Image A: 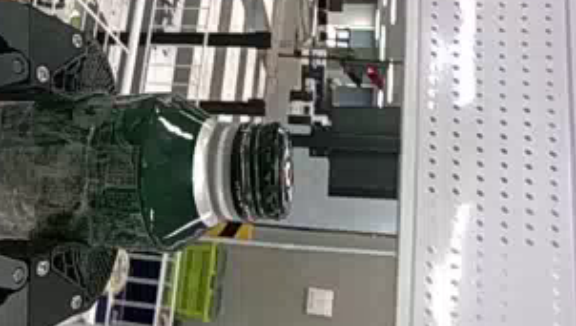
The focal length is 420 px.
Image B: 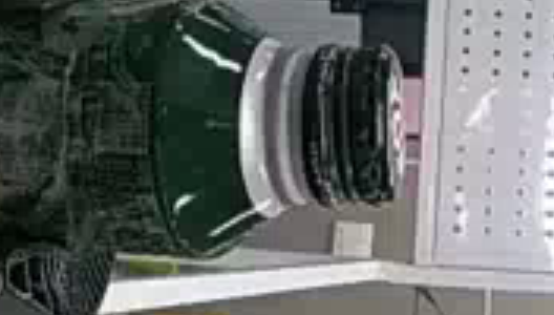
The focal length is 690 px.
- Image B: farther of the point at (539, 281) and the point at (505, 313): the point at (505, 313)
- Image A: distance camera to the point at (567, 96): 18.6 inches
